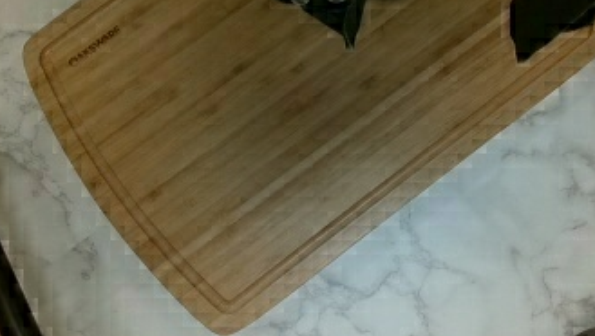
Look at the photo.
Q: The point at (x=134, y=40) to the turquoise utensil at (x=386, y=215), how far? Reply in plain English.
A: This image doesn't seem to have a turquoise utensil in it.
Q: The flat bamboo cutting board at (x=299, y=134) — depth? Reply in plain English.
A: Relative to the camera, the flat bamboo cutting board at (x=299, y=134) sits at a depth of 445 millimeters.
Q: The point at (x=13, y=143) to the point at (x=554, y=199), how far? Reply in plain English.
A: The distance from the point at (x=13, y=143) to the point at (x=554, y=199) is 443 millimeters.
